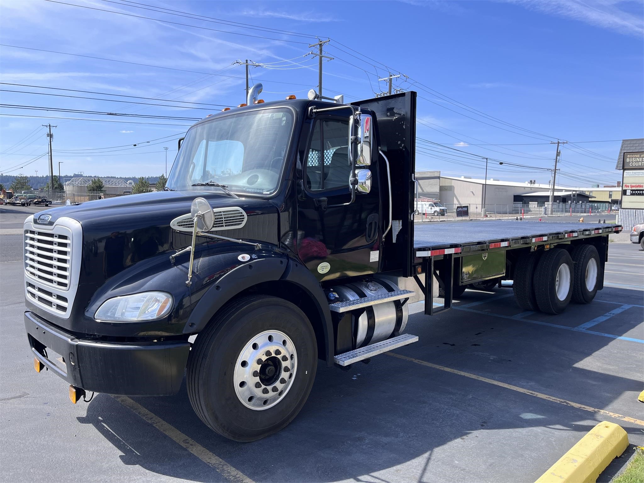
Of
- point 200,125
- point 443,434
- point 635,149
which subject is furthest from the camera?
point 635,149

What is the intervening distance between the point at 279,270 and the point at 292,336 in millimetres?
552

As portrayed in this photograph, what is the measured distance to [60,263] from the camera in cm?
345

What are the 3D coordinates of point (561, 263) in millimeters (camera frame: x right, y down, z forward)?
(4033, 379, 8203)

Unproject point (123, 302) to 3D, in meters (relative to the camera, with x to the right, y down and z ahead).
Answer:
(-1.31, 0.40, 3.20)

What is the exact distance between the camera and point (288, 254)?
157 inches

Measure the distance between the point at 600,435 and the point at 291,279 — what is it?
2.60 metres

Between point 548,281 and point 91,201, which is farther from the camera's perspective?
point 548,281

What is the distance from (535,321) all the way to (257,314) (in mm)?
5883

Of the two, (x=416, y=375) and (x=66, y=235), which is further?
(x=416, y=375)

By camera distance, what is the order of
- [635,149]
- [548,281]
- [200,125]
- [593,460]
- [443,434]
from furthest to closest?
[635,149] > [548,281] > [200,125] > [443,434] > [593,460]

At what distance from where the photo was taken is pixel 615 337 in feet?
22.9

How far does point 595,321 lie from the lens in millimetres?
7914

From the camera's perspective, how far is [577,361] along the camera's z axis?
587 centimetres

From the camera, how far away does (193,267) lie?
11.0 ft

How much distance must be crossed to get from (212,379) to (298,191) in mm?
1678

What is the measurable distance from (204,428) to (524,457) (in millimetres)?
2482

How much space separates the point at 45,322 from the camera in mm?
3699

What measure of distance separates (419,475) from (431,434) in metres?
0.65

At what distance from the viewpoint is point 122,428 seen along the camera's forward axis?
3.96m

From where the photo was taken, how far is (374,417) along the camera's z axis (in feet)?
13.8

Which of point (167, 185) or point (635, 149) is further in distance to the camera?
point (635, 149)

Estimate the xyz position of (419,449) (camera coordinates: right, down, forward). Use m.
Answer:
(0.73, 1.56, 3.65)
